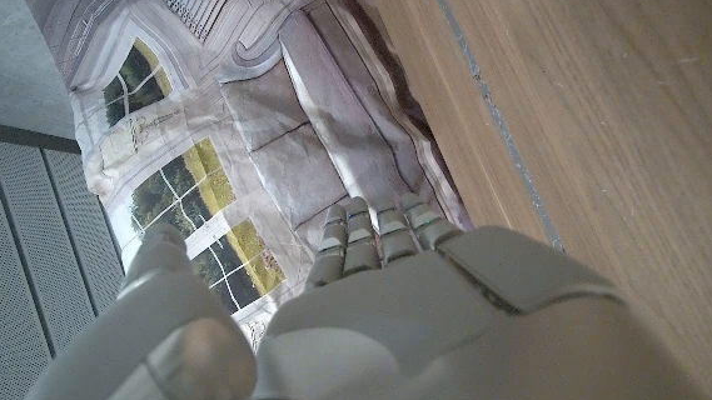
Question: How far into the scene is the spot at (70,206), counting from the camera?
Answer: ~120.8 centimetres

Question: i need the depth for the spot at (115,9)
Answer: ~64.3 centimetres

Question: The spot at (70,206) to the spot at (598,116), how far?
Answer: ~181.3 centimetres

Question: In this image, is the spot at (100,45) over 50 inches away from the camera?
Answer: no

